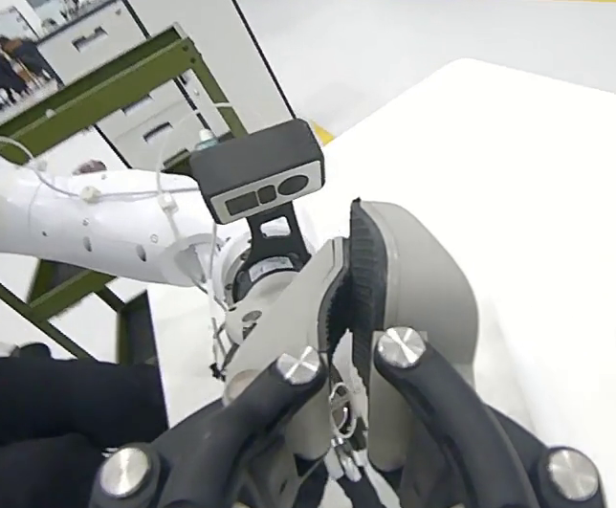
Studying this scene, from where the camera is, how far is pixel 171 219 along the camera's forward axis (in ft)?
1.228

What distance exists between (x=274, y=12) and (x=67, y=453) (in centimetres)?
496.4

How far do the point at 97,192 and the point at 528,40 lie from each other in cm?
218.2

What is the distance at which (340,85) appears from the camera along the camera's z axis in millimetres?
2573

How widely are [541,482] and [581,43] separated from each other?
2.200m

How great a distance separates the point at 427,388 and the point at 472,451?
1.3cm

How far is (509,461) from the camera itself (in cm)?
6.7

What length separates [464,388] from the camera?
79 mm

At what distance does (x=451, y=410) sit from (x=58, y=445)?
0.636m

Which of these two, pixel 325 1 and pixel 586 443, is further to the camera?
pixel 325 1

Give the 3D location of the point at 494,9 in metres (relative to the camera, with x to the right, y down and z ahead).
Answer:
(1.022, -1.383, 2.384)

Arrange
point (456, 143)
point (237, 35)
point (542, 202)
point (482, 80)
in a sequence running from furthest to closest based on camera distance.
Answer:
point (237, 35)
point (482, 80)
point (456, 143)
point (542, 202)

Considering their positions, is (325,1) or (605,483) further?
(325,1)

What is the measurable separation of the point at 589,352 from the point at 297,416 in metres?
0.264

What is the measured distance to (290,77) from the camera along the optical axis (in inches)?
120.89

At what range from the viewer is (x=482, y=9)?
2.457 m

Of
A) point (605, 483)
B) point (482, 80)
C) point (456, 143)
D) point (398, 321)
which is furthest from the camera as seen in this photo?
point (482, 80)

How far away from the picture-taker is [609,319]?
0.282m

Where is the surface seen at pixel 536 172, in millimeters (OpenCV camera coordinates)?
(235, -85, 449)

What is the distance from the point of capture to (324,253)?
0.399ft

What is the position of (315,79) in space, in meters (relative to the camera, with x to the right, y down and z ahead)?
(0.022, -1.086, 2.827)

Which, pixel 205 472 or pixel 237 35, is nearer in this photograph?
pixel 205 472

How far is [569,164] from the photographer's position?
0.434 metres
